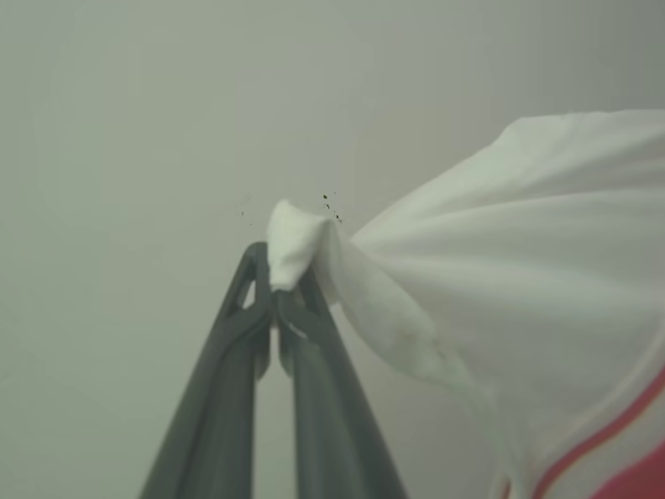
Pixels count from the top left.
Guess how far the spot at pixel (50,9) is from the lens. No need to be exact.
31 centimeters.
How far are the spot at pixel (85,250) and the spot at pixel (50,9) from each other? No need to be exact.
21 centimeters.
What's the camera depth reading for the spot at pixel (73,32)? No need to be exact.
31 centimeters.
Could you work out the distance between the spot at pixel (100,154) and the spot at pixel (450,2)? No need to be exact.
36 centimeters.
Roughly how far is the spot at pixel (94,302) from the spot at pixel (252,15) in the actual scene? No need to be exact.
29 centimeters.
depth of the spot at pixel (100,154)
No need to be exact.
33 centimeters.
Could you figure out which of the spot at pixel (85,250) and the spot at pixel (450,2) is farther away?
The spot at pixel (450,2).
